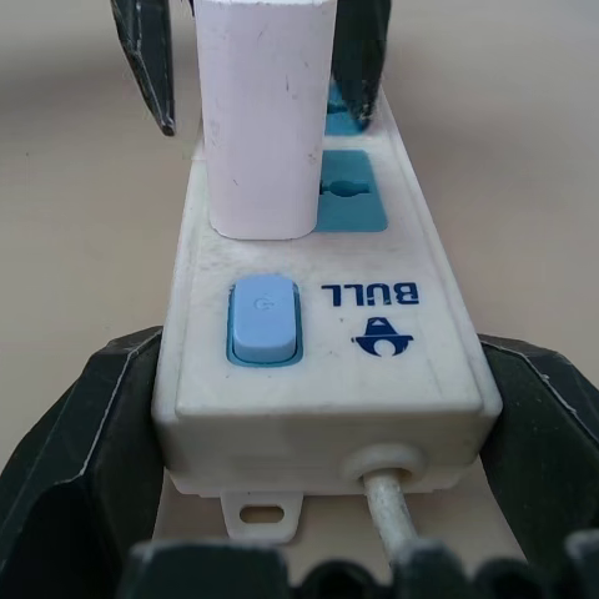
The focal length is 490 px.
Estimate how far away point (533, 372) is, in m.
0.074
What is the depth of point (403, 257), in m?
0.101
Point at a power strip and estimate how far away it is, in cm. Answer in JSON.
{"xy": [388, 387], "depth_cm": 7.9}
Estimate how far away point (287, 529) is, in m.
0.093
